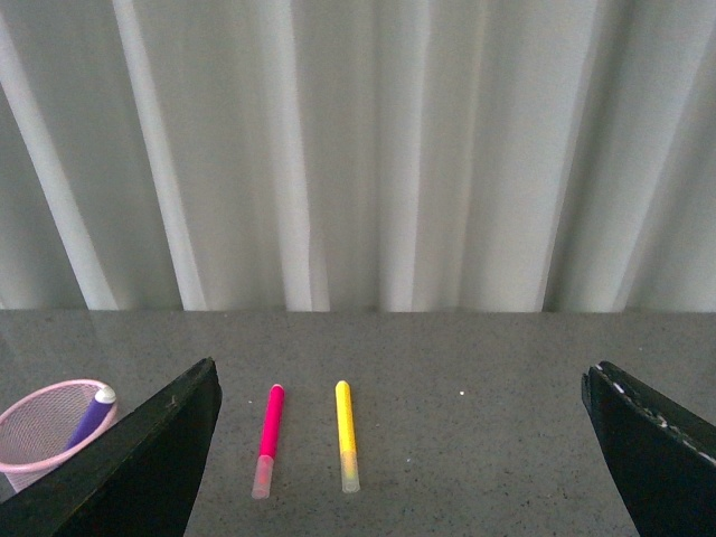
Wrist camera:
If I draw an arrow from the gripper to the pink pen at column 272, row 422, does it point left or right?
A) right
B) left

B

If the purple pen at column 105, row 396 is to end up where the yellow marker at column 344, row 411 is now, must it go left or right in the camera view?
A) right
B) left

A

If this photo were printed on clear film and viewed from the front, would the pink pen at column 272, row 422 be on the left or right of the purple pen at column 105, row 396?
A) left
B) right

B

